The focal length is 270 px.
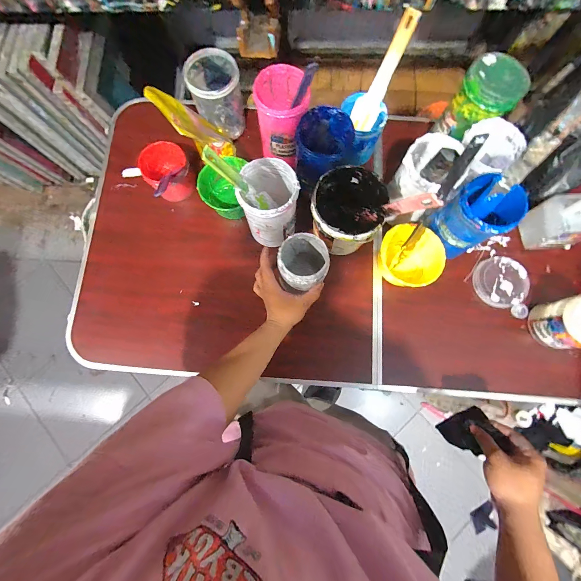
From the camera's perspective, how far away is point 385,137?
64.8cm

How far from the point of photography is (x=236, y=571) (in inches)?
6.59

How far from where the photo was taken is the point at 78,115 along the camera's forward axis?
0.818m

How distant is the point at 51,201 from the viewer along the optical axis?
49.32 inches

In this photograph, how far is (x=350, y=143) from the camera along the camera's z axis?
51.6 cm

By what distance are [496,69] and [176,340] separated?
0.733m

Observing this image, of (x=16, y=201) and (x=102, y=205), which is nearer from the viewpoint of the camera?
(x=102, y=205)

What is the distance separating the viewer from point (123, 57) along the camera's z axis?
902mm

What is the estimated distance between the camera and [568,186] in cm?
47.3

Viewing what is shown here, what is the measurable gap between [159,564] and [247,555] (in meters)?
0.053

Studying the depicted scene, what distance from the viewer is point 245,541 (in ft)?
0.604

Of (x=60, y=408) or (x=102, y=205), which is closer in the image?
(x=102, y=205)

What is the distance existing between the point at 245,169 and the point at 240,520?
0.432m

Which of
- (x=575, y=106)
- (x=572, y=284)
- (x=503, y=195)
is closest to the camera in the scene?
(x=575, y=106)

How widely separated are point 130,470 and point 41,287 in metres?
1.474

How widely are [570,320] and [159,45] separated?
4.874 feet

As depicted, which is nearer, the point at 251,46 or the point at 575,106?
the point at 575,106

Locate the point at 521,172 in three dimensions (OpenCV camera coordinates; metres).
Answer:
(0.343, -0.175, 0.406)

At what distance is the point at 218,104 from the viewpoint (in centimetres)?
51.3

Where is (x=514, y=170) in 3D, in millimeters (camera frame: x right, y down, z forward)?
(338, -180, 412)

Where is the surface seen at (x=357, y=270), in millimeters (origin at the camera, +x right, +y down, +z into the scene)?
(134, -40, 549)

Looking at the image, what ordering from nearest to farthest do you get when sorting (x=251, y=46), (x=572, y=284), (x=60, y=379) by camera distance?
(x=572, y=284)
(x=251, y=46)
(x=60, y=379)

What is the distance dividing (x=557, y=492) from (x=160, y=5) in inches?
68.78
